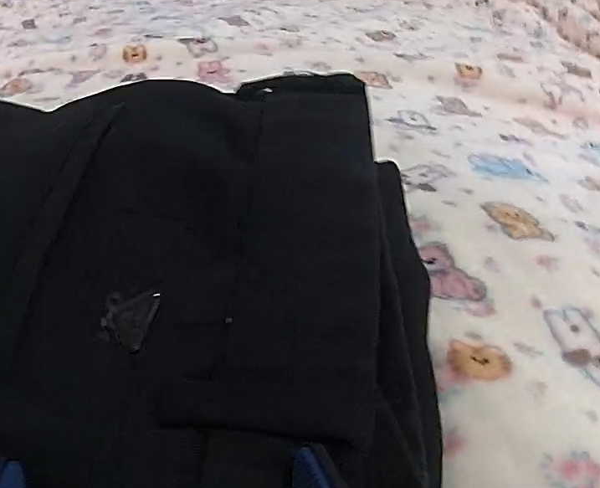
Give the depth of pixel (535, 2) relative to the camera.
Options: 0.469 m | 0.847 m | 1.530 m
0.847 m
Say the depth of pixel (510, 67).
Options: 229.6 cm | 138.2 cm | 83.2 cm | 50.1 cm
50.1 cm
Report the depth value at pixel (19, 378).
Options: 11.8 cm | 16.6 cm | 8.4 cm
11.8 cm
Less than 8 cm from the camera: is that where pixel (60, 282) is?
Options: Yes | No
No
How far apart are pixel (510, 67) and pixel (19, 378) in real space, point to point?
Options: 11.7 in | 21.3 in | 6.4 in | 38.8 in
21.3 in
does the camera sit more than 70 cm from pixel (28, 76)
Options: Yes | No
No
